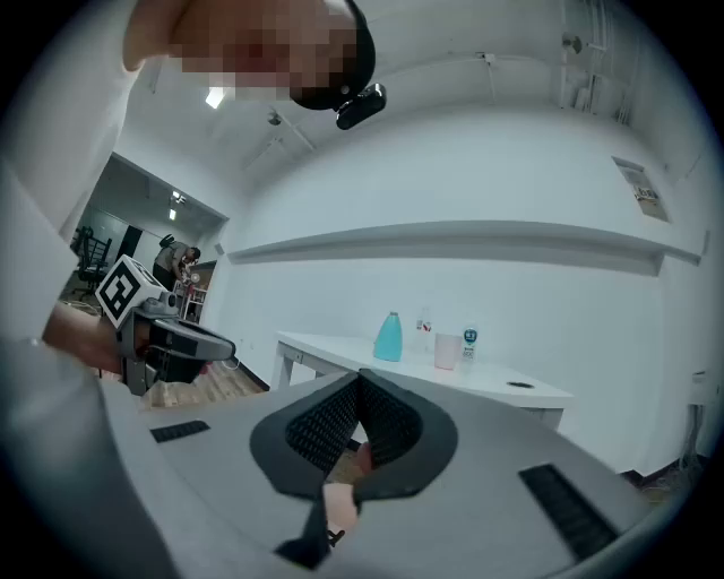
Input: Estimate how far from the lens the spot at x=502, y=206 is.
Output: The depth is 0.73 meters.
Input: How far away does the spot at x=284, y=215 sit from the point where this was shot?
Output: Its depth is about 1.74 meters.
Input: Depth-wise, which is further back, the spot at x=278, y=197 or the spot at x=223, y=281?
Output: The spot at x=223, y=281, by depth.
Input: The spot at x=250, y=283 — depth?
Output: 1.99 meters, roughly.
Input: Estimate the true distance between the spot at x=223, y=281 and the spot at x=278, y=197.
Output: That's roughly 1.64 meters.
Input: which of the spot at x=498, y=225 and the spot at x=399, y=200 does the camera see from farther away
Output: The spot at x=399, y=200 is the farther one.
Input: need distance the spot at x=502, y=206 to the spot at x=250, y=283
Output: I'd say 2.58 meters.
